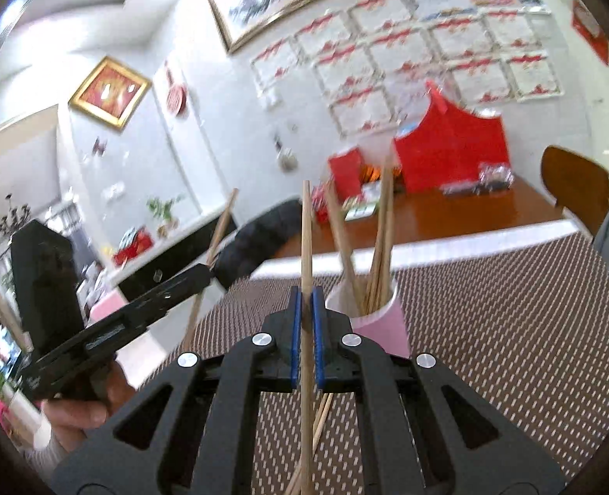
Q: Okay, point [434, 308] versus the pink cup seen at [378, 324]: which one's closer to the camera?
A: the pink cup seen at [378, 324]
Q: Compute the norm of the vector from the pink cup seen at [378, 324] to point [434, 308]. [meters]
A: 0.154 meters
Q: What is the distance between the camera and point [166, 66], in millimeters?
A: 1082 millimeters
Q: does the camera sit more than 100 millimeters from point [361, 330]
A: yes
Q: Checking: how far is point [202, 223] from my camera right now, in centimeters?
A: 129.8 centimeters
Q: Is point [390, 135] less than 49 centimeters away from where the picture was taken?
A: no
